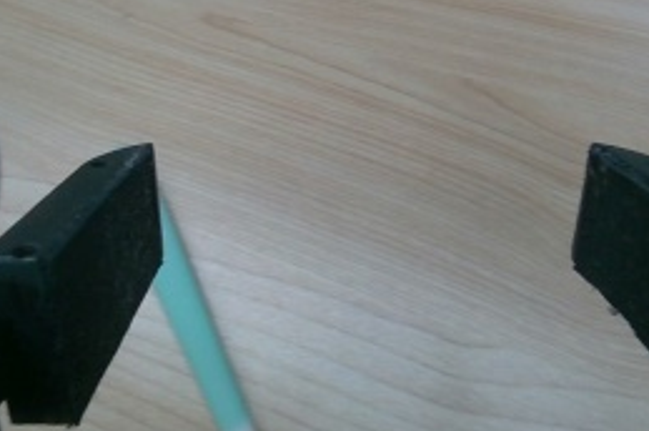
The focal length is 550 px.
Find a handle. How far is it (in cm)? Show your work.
Location: (199, 327)
Edges: (172, 330), (212, 314)
Apparent size = sqrt((212 - 172)^2 + (330 - 314)^2) = 43 px
Real size: about 1.3 cm
Depth = focal length * real size / apparent size = 550 * 1.3 / 43 = 16.6 cm
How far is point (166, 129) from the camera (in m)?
0.212
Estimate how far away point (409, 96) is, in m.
0.213
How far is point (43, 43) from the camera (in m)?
0.238
